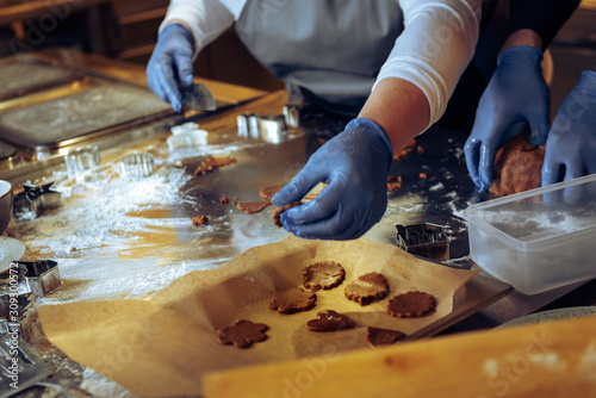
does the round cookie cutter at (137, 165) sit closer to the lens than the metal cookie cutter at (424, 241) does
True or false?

false

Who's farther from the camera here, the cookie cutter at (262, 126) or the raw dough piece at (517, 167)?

cookie cutter

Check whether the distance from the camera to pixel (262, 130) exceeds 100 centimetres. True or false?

true

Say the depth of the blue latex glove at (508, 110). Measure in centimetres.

121.2

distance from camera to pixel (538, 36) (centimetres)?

131.6

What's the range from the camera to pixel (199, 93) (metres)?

1.470

